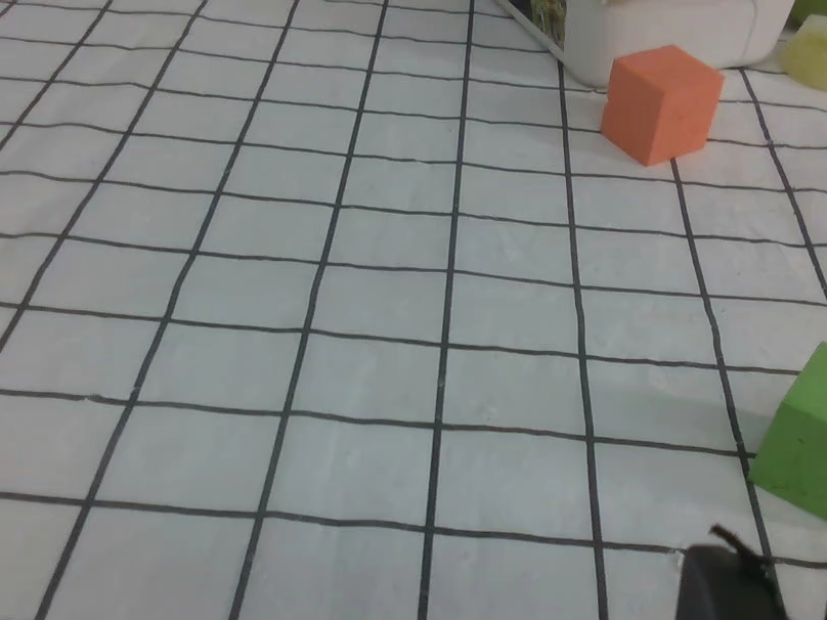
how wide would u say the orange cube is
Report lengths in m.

0.047m

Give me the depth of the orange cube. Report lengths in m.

0.387m

